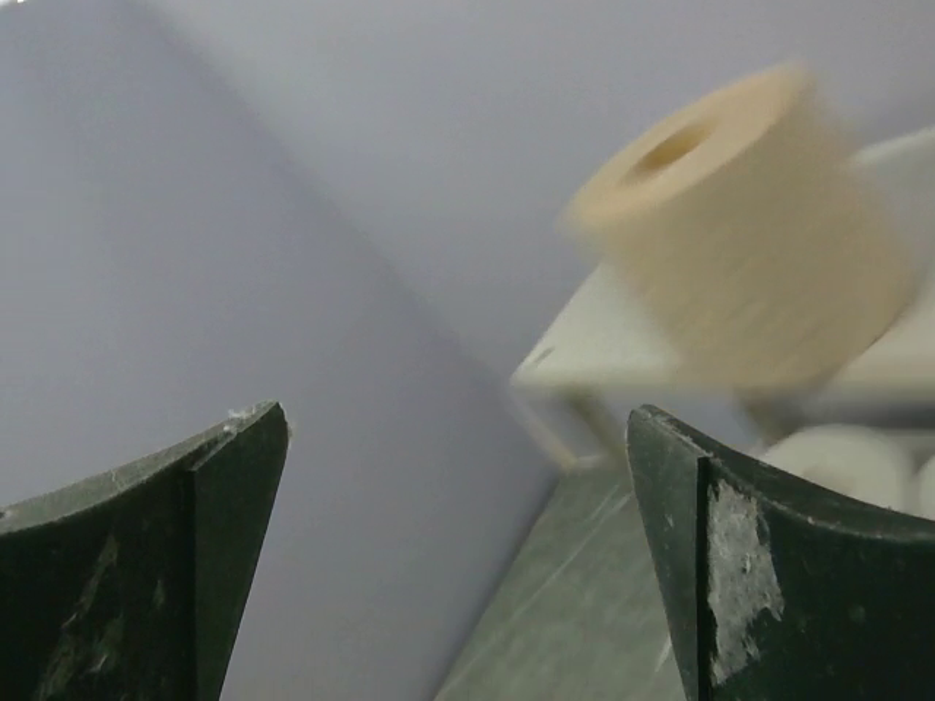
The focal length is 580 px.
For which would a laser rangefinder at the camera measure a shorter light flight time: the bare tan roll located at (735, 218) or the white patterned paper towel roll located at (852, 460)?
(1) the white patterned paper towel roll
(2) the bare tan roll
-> (2)
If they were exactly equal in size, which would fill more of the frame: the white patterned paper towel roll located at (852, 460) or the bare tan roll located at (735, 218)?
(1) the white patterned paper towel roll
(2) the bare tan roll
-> (2)
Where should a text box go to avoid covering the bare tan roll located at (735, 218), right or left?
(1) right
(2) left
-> (2)
